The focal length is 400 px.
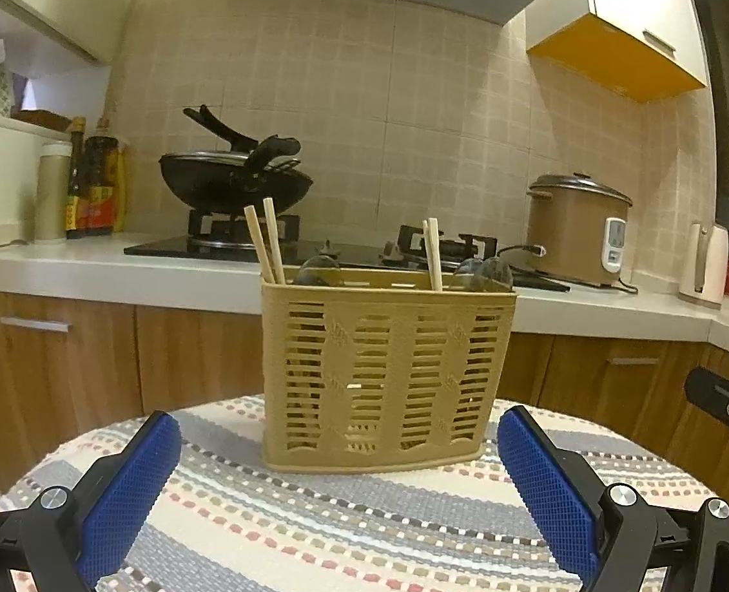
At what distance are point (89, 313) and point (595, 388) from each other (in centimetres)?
79.4

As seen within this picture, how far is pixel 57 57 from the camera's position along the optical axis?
68.1 centimetres

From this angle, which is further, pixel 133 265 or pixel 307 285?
pixel 133 265

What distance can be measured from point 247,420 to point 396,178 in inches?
33.36

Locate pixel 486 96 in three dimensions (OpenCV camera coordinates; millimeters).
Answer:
(367, -584, 1026)

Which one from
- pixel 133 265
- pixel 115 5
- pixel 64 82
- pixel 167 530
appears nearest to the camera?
pixel 167 530

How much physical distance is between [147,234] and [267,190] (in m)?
0.490

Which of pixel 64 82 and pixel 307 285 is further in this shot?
pixel 64 82

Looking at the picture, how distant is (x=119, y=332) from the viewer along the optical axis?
17.88 inches

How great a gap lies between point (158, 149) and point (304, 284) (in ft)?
3.035

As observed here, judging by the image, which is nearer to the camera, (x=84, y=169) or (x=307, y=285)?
(x=307, y=285)

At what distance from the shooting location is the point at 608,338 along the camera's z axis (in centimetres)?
56.6

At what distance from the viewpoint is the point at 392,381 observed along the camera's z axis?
0.271 m

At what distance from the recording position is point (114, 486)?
67 mm

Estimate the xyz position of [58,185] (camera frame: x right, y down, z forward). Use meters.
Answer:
(-0.577, -0.215, 0.568)

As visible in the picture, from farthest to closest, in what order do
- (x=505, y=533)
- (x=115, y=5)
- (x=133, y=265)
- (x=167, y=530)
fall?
(x=115, y=5) → (x=133, y=265) → (x=505, y=533) → (x=167, y=530)

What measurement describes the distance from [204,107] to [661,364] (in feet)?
3.192

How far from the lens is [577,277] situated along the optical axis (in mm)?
812

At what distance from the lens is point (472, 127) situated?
1.041 meters

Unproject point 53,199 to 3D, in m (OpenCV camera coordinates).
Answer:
(-0.585, -0.189, 0.565)

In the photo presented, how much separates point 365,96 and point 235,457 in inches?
38.38

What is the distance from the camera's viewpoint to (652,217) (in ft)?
3.632

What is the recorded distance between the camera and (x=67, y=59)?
2.327ft
